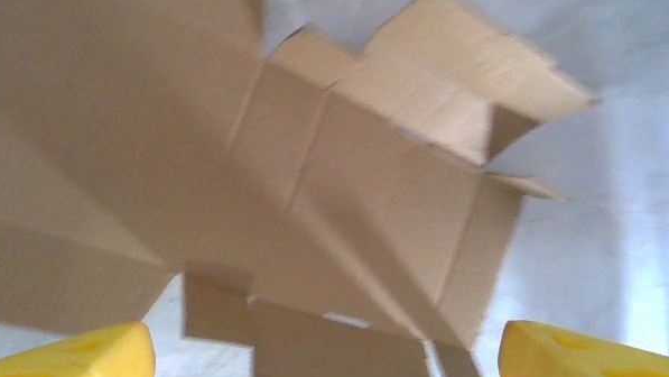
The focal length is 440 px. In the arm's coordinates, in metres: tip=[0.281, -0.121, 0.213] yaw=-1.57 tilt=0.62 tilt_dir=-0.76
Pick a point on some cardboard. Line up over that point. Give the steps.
Cardboard: pixel (317, 182)
Going straight down, the gripper lands at: (182, 233)
Gap right in the picture: about 0.090 m
Gap up in the picture: about 0.029 m
Picture right, in the arm's axes = (cos(yaw), sin(yaw)) = (cos(-1.57), sin(-1.57)) = (0.001, -1.000)
Picture up, in the arm's axes = (-sin(yaw), cos(yaw)) = (1.000, 0.001)
Move = gap right * picture right + gap up * picture up = 0.090 * (0.001, -1.000) + 0.029 * (1.000, 0.001) = (0.029, -0.090) m
New position = tip + move = (0.281, -0.121) + (0.029, -0.090) = (0.310, -0.211) m
Distance to move = sqrt(0.029^2 + (-0.090)^2) = 0.095 m
Already lined up (within 0.02 m)? 0.095 >= 0.02, so no
